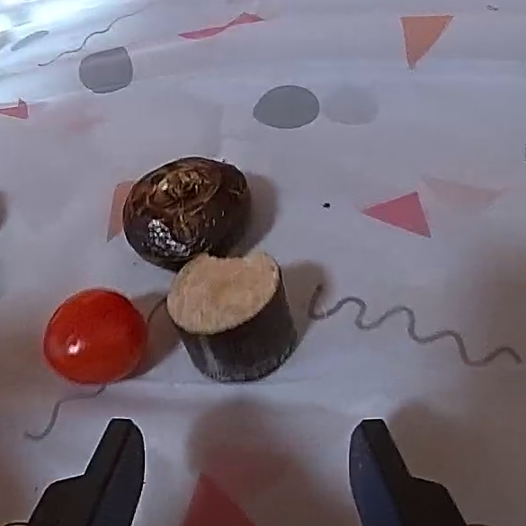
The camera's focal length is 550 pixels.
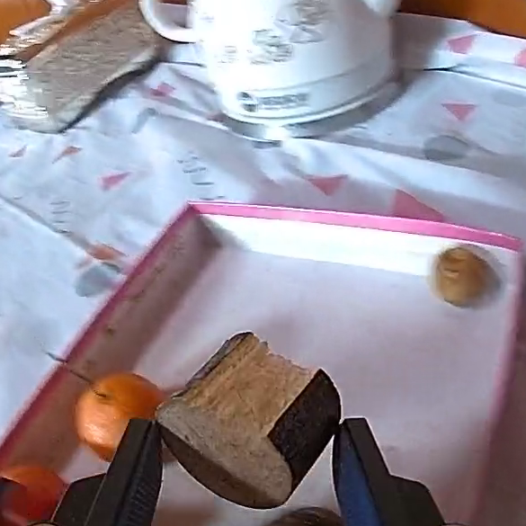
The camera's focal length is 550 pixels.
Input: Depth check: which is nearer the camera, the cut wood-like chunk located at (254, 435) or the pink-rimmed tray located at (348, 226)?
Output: The cut wood-like chunk.
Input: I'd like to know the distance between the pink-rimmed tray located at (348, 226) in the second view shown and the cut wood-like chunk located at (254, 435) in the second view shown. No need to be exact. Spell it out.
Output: Eighteen centimetres.
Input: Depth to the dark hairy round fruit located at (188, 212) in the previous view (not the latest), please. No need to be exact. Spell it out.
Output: Eighteen centimetres.
